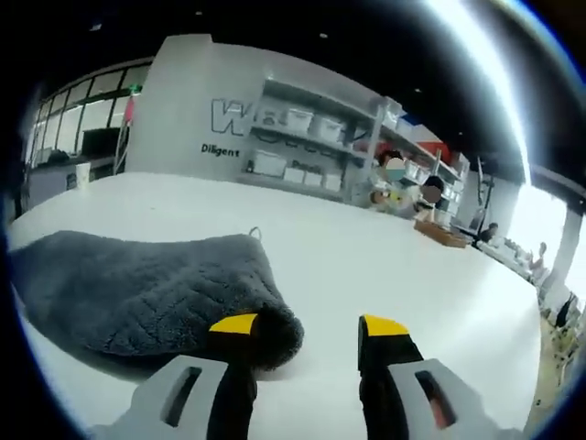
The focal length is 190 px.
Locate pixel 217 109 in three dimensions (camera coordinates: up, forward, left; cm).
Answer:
(145.0, 187.7, 104.9)

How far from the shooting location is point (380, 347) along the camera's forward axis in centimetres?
7.0

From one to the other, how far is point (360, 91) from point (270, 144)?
5.151 feet

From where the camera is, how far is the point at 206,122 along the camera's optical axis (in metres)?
1.902

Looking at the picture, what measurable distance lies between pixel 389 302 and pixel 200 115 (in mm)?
2585

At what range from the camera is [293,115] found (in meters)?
2.008

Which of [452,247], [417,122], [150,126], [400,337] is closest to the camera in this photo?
[400,337]

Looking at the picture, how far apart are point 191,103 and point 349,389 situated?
2.712 m

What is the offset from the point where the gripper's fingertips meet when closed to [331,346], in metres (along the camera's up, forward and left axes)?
(-0.072, 0.055, -0.019)

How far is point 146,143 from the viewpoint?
1672 millimetres

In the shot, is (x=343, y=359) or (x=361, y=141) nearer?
(x=343, y=359)

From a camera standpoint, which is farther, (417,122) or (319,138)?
(417,122)

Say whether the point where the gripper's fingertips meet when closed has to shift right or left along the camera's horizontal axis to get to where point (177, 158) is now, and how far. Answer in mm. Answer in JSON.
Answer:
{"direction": "left", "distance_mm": 1576}

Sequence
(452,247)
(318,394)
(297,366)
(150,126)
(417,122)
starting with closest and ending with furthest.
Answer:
(318,394)
(297,366)
(452,247)
(150,126)
(417,122)

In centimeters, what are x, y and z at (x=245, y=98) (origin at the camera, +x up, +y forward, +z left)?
(159.3, 192.1, 70.7)

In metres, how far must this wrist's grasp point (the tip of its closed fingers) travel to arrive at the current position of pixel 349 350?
0.093

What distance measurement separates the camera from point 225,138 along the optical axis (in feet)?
6.724

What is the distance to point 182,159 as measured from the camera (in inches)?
77.15

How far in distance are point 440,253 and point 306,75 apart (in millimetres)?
2522

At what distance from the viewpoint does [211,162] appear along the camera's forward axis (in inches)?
83.23

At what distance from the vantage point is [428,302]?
242 mm

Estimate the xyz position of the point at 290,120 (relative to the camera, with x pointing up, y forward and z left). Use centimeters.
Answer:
(126.0, 202.0, 15.0)

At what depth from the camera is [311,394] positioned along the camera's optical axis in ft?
0.387

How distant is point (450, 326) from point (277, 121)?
2.385 metres

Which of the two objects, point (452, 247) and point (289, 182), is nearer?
point (452, 247)

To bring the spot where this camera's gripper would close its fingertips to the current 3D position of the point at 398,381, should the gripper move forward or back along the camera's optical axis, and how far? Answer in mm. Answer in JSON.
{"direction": "back", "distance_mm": 77}

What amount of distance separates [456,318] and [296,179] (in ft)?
7.157
